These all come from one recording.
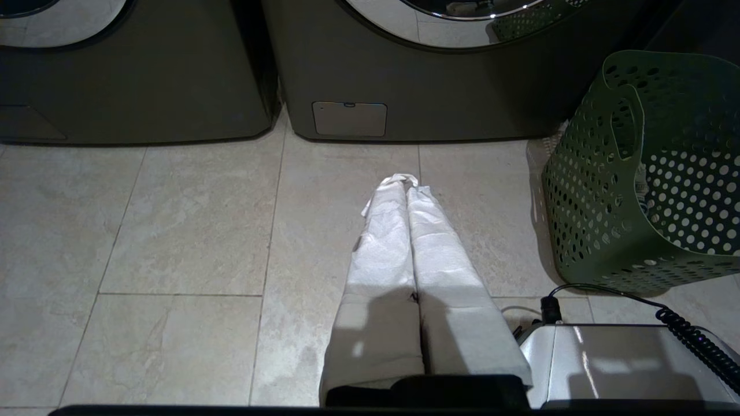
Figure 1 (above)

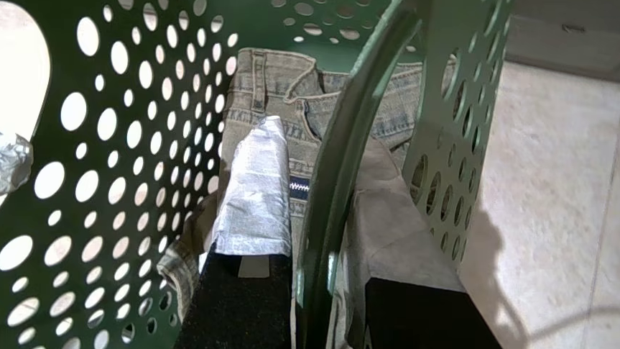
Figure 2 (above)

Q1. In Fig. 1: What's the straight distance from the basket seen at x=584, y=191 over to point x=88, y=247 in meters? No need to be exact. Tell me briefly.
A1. I get 1.01 meters.

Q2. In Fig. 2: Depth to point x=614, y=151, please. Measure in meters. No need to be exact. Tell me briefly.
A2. 0.72 meters, roughly.

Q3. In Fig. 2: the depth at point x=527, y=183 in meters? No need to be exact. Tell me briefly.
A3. 0.73 meters.

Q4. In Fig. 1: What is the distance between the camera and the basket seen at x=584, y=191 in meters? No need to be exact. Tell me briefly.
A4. The depth is 0.67 meters.

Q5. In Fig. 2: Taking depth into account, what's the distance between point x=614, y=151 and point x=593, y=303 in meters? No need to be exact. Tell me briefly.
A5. About 0.22 meters apart.

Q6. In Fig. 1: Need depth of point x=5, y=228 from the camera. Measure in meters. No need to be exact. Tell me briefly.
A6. Roughly 0.81 meters from the viewpoint.

